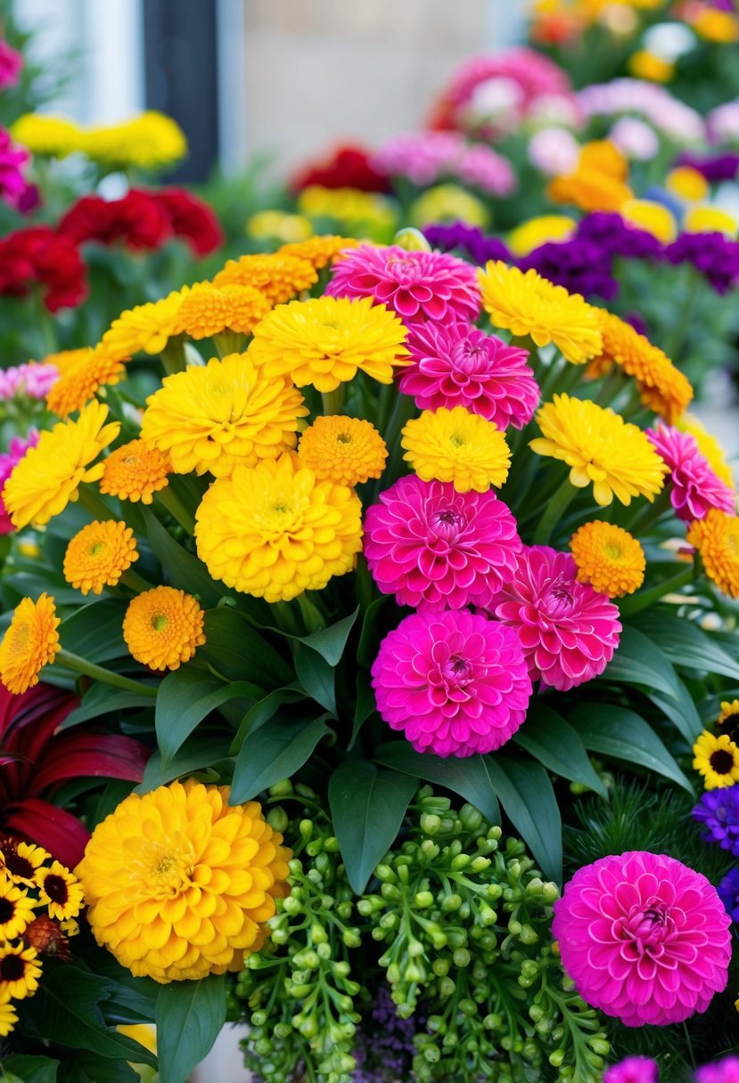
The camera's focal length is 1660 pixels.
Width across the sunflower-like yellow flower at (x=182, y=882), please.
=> 0.093 meters.
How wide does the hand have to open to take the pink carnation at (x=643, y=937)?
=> 0.078 meters.
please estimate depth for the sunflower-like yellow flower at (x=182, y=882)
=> 0.733 meters.
